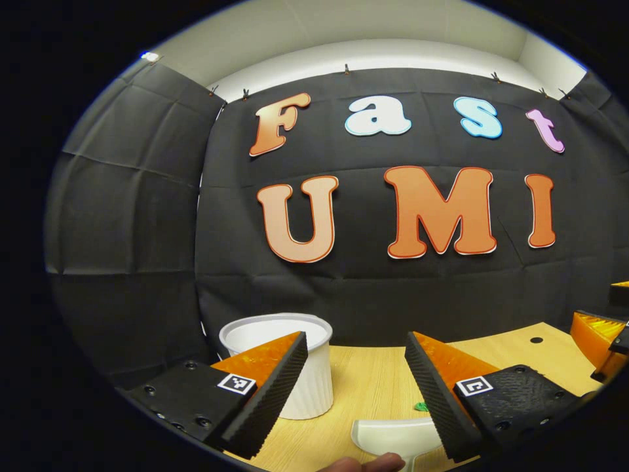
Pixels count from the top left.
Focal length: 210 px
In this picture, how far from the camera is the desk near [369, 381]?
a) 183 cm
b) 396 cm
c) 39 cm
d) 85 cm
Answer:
c) 39 cm
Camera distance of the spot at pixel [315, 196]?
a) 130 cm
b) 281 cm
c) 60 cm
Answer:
c) 60 cm
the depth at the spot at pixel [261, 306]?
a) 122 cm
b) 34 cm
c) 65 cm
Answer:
c) 65 cm
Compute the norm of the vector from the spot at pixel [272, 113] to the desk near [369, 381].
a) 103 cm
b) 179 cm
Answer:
a) 103 cm
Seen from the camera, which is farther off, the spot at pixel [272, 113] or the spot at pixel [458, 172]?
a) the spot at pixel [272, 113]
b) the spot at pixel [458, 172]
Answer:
a) the spot at pixel [272, 113]
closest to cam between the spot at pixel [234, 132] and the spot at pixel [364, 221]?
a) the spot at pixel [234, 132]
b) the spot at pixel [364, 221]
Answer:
b) the spot at pixel [364, 221]
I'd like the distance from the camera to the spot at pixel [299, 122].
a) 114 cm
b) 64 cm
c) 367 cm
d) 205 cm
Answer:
b) 64 cm
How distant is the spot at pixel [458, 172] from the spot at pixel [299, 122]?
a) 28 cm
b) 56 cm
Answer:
b) 56 cm
